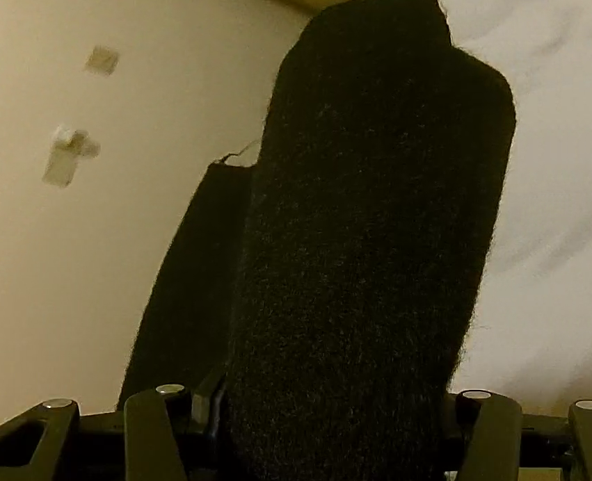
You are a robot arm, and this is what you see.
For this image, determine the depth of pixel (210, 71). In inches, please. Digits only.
69.0

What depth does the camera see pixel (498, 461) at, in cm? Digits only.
6.9

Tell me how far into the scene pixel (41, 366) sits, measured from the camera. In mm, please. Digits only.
1386

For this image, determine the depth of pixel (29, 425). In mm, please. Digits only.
80

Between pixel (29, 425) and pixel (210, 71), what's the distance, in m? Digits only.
1.806

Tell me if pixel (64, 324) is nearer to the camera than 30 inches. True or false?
false

